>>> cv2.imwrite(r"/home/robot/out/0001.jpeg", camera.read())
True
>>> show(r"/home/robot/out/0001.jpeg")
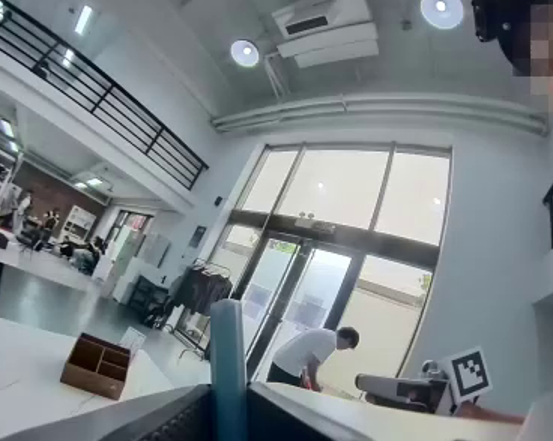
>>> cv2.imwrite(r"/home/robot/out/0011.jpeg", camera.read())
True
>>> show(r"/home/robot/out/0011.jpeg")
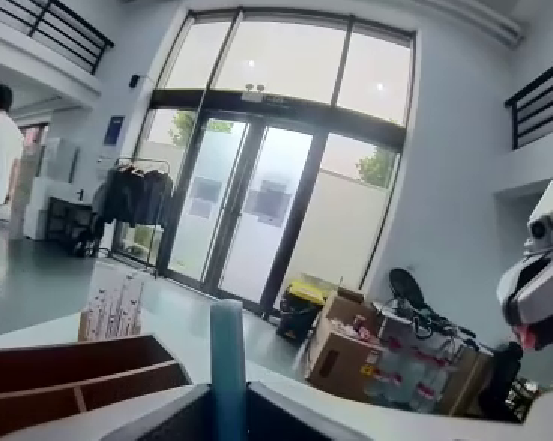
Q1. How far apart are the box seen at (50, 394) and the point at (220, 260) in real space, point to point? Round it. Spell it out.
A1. Nine feet.

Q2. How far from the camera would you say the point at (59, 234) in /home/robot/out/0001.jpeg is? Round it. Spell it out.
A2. Sixteen feet.

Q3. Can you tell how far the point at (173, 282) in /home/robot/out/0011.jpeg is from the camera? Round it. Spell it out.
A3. Nine feet.

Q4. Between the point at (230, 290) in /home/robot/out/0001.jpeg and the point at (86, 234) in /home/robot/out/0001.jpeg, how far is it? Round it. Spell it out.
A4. Eighteen feet.

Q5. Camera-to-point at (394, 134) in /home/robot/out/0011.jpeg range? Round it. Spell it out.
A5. Nine feet.

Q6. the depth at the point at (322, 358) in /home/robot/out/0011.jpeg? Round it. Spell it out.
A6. Five feet.

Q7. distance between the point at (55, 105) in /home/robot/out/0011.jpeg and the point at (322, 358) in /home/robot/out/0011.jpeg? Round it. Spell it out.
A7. Nineteen feet.

